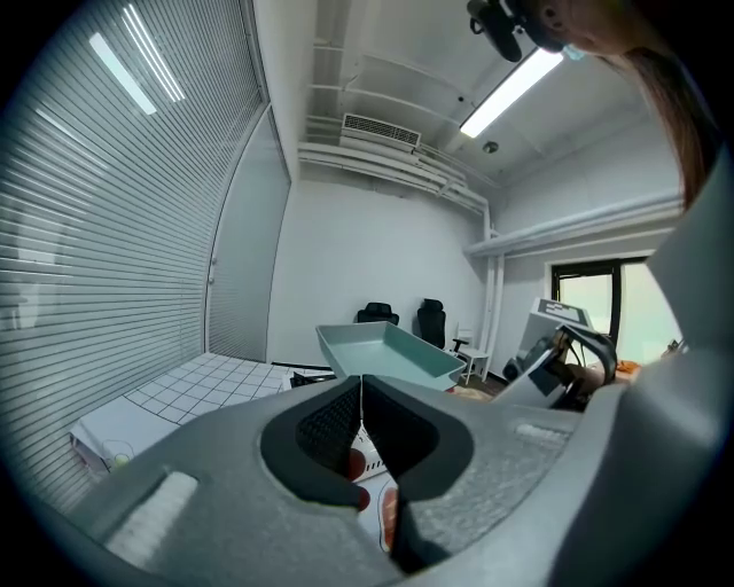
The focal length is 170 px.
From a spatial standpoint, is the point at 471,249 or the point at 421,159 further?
the point at 471,249

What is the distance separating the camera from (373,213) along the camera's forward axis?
89.99 inches

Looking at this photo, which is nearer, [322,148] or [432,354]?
[432,354]

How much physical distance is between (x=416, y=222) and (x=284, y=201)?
1807 mm

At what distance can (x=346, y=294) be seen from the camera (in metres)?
2.188

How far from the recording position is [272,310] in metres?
1.785

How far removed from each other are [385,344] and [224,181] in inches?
43.82

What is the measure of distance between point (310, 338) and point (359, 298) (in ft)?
2.643

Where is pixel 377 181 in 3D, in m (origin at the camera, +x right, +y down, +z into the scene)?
(0.190, -1.624, 2.332)

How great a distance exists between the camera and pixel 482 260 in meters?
2.667

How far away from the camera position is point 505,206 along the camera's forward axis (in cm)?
214.7

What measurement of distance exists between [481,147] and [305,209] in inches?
104.45

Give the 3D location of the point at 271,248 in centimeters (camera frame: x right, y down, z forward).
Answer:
(-94.9, -43.1, 160.8)

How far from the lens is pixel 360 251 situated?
2.233 meters

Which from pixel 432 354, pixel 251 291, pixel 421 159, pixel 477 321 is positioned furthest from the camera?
pixel 477 321

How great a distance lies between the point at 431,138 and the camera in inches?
75.30

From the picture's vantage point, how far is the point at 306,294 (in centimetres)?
207.4

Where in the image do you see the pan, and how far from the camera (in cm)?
(385, 350), 32.6 cm
